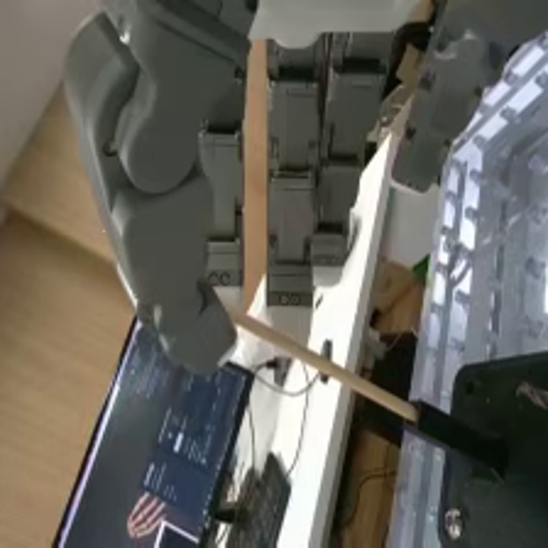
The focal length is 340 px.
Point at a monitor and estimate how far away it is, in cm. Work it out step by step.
Location: (167, 441)
Edge pixels: (94, 433), (221, 478)
Size in the image = sqrt((221 - 94)**2 + (478 - 433)**2) = 135 px
Real size ~ 31.5 cm
Depth = focal length * real size / size in the image = 340 * 31.5 / 135 = 79.3 cm
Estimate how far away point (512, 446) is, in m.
0.146
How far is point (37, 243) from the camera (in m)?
2.421
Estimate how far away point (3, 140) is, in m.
2.226
